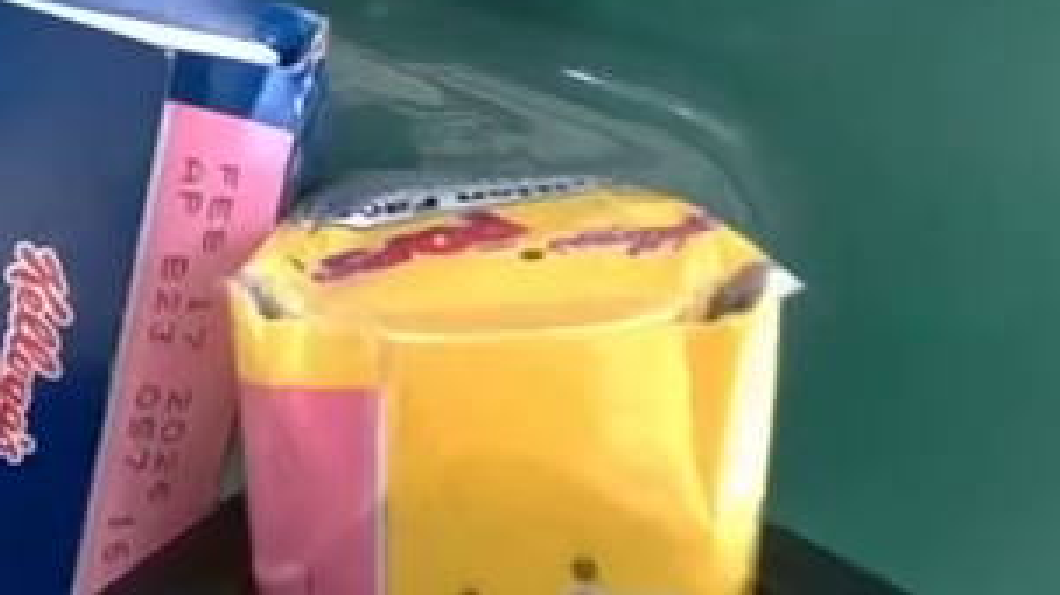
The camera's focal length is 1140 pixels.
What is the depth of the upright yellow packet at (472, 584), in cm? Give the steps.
Actual span ≈ 3.7 cm
Endpoints: (257, 584), (753, 584)
Apparent span = 753 - 257 = 496 px
Distance = focal length * actual span / apparent span = 1140 * 3.7 / 496 = 8.5 cm
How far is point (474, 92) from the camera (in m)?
0.212
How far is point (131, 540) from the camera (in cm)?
10.2
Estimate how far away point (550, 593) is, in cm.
8.0
